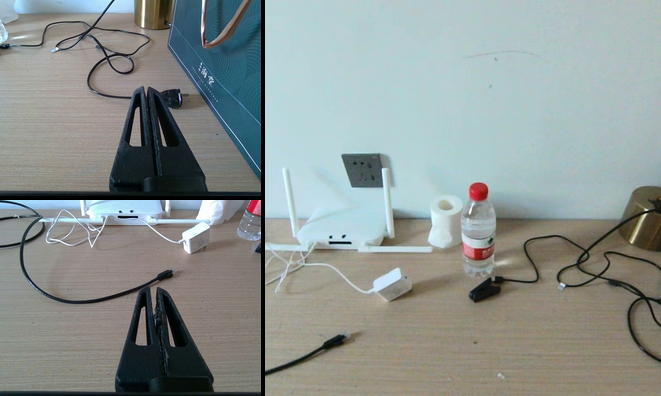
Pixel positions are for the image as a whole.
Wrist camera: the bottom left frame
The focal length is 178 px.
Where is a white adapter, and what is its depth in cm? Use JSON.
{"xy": [195, 237], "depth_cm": 40.6}
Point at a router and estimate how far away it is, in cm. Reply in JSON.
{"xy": [125, 211], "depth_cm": 50.0}
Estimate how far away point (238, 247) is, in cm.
44.8
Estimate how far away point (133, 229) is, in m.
0.498
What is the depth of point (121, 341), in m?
0.276
